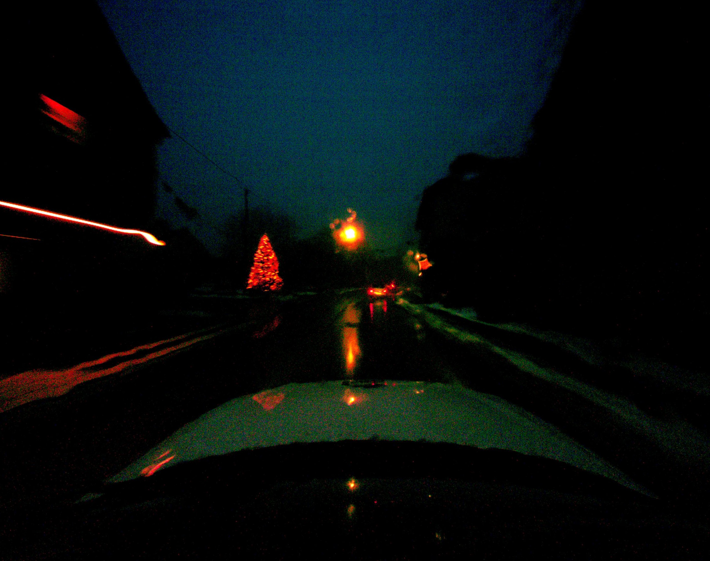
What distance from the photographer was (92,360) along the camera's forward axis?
4607 mm

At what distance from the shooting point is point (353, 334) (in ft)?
24.3

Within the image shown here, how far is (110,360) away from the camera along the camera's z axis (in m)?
4.69

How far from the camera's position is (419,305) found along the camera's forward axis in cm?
1561

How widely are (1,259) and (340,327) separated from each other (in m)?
7.11

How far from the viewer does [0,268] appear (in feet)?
14.5

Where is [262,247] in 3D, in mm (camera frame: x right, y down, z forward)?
(-8331, -2648, 22566)

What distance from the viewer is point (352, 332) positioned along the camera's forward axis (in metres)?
7.66

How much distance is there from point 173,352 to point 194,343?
630mm

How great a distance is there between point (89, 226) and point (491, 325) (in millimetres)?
9921

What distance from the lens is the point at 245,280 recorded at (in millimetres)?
25349

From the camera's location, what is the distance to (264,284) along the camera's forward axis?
72.1 ft

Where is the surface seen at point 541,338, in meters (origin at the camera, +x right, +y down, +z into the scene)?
(4.26, 1.37, 6.25)

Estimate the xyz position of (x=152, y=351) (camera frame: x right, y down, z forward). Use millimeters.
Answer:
(-4096, 1413, 5258)

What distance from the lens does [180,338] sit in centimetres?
608
